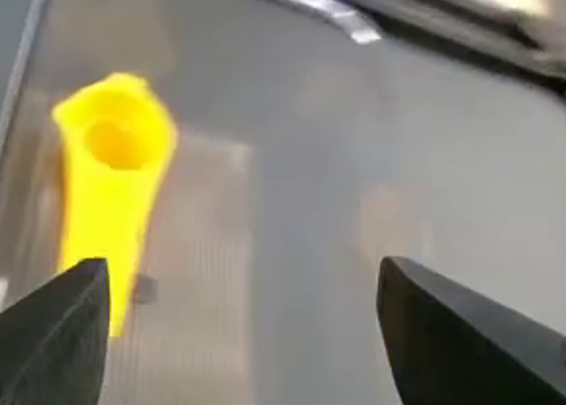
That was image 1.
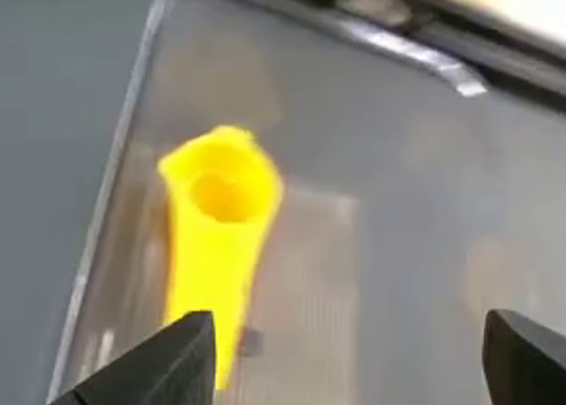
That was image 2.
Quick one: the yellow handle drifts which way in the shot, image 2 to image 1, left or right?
left
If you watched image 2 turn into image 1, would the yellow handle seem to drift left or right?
left
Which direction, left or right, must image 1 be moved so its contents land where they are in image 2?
right
